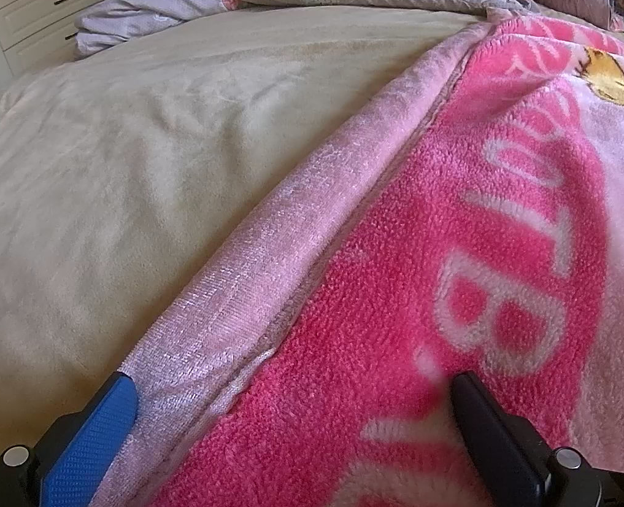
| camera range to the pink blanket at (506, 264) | 0.114 meters |
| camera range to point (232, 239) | 0.131 meters |
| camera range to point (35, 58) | 1.250 meters |
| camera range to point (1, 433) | 0.091 meters |
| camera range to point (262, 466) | 0.080 meters |
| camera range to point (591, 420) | 0.081 meters |
